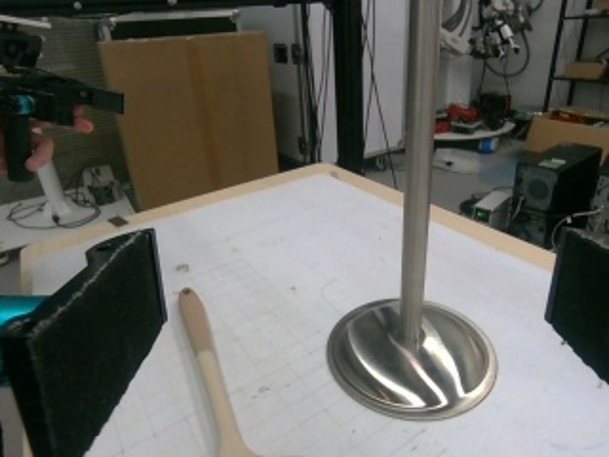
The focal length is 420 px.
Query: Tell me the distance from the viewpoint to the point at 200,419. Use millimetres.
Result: 324 mm
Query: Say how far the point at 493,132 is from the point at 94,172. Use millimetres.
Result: 2628 mm
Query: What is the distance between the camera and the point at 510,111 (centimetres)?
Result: 324.5 cm
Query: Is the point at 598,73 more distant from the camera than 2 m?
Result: Yes
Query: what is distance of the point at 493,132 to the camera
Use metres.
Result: 2.921 m
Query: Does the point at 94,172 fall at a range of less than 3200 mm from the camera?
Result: Yes
